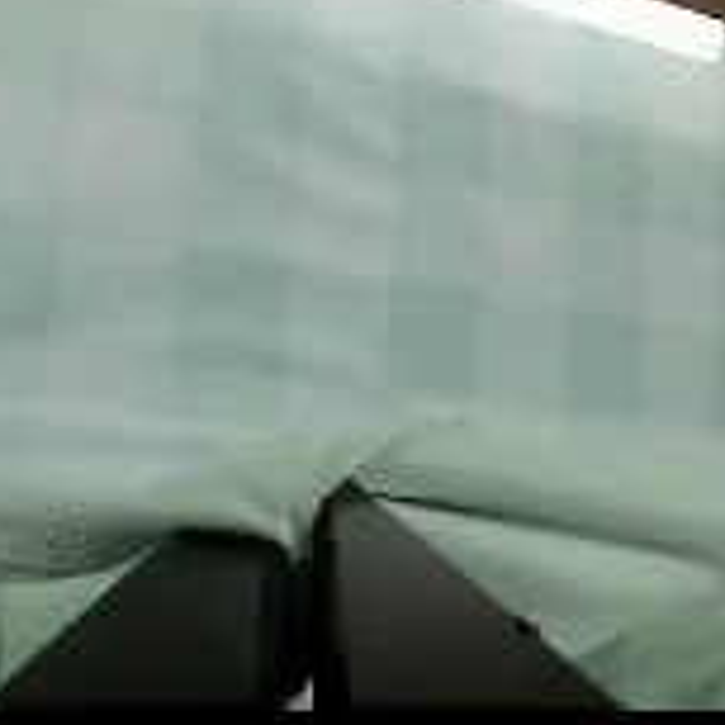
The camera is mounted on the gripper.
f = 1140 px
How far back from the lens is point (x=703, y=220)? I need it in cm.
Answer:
47.1 centimetres
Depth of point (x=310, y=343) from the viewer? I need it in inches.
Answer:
15.0 inches
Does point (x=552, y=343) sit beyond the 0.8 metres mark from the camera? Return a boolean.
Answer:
false
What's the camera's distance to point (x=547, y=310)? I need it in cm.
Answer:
43.0 centimetres
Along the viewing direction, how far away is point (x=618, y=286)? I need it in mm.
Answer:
447 millimetres
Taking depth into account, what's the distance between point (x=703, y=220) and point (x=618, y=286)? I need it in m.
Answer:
0.055 metres
